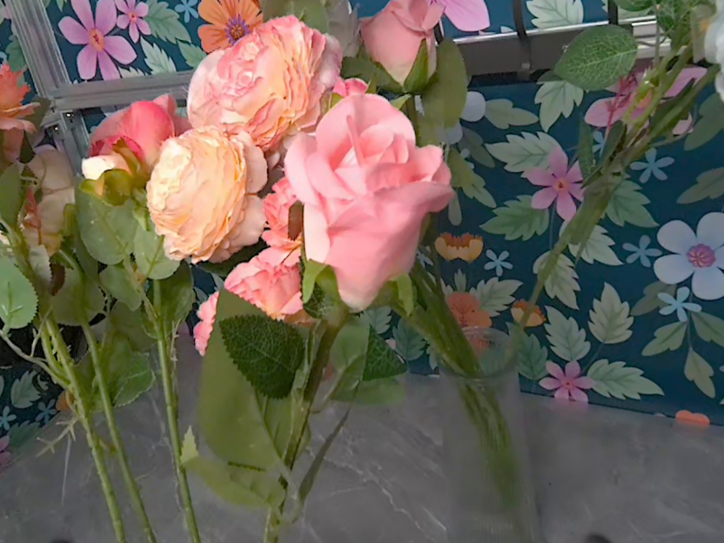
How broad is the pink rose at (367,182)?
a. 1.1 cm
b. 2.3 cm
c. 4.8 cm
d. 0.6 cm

c. 4.8 cm

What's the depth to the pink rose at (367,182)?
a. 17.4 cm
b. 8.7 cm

a. 17.4 cm

